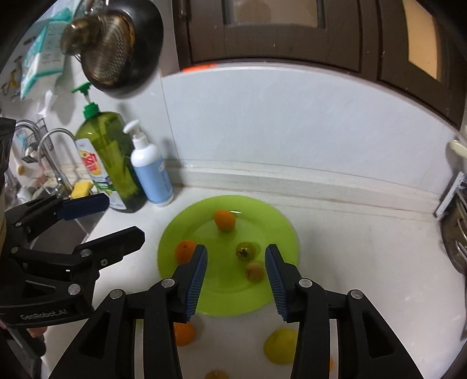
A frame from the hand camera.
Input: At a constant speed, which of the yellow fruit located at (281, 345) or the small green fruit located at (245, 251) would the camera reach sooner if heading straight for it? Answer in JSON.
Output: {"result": "the yellow fruit"}
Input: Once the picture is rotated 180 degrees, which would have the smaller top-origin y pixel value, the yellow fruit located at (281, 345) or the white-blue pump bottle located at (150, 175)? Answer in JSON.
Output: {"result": "the yellow fruit"}
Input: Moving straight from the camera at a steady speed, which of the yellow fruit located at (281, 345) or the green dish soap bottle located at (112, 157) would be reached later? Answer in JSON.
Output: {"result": "the green dish soap bottle"}
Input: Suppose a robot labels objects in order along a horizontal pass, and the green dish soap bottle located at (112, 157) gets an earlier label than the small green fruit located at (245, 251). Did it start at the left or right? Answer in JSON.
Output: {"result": "left"}
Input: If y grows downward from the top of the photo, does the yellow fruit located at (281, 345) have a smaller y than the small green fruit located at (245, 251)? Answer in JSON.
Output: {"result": "no"}
